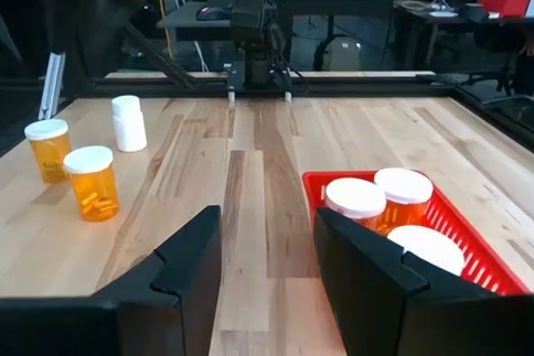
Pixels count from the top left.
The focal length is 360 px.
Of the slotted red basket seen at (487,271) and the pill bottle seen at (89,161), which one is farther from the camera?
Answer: the pill bottle
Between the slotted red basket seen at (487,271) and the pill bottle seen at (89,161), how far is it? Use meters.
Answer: 0.333 m
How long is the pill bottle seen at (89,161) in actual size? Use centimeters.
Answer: 7.6 cm
